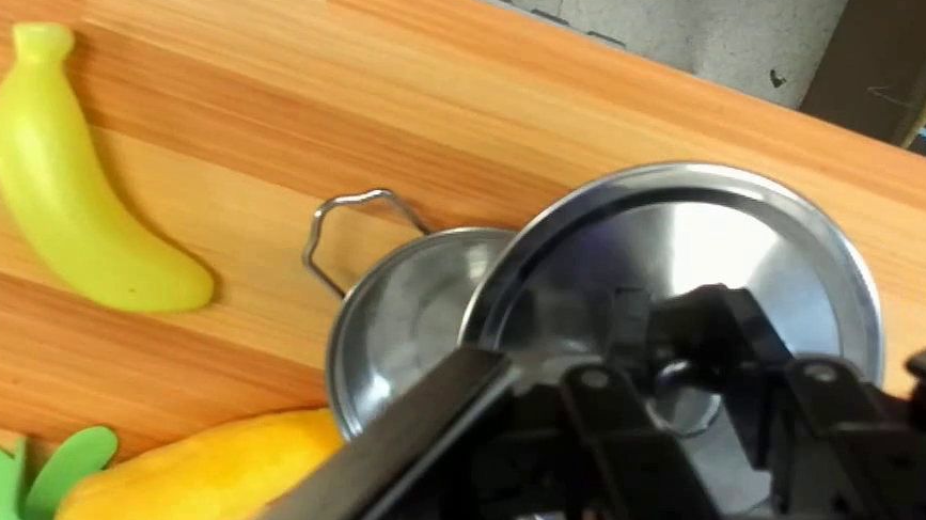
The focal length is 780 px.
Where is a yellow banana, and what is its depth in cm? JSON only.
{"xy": [111, 258], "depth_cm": 24.1}
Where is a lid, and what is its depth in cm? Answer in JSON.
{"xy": [666, 229], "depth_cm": 17.4}
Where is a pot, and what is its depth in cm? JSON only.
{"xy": [396, 328], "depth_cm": 26.7}
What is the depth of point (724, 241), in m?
0.175
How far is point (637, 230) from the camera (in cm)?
17.3
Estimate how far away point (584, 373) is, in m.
0.125
